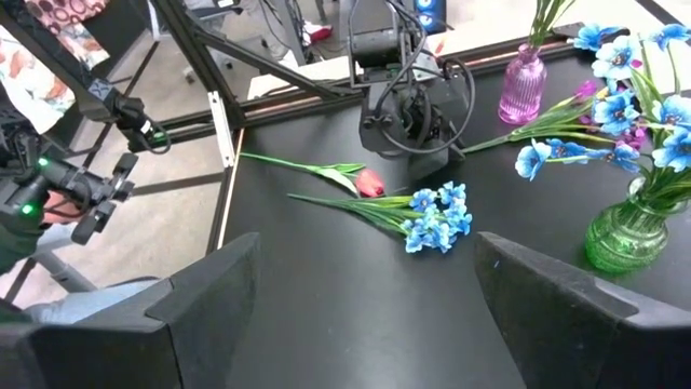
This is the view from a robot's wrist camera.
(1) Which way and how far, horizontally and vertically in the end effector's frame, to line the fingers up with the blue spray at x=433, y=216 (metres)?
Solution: right: 0.118, down: 0.157
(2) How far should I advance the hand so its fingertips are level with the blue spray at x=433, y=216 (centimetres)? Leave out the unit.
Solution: 36.5
